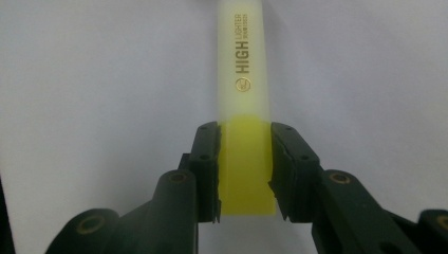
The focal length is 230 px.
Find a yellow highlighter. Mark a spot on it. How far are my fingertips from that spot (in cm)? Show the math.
Where the fingertips would meet: at (241, 140), depth ≈ 11.2 cm
Yellow highlighter: at (244, 161), depth ≈ 8.3 cm
Forward = object depth − fingertip depth = 8.3 − 11.2 = -2.9 cm
Right of the fingertips ≈ -0.1 cm
Down from the fingertips ≈ 0.6 cm
Total distance = √(forward² + right² + down²) = √((-2.9)² + (-0.1)² + 0.6²) = 3.0 cm
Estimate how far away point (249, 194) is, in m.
0.08
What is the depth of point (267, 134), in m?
0.09
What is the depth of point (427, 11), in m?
0.14
